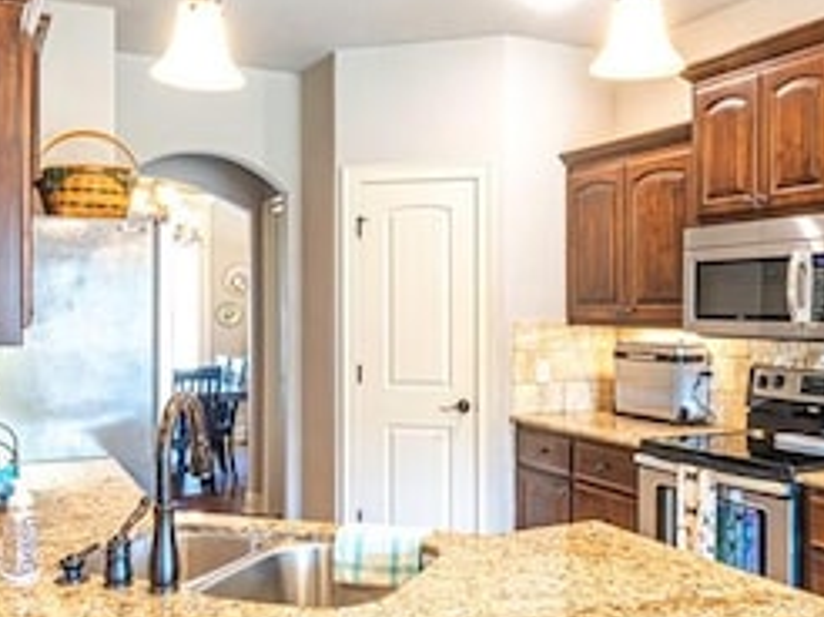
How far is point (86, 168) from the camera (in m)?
3.31
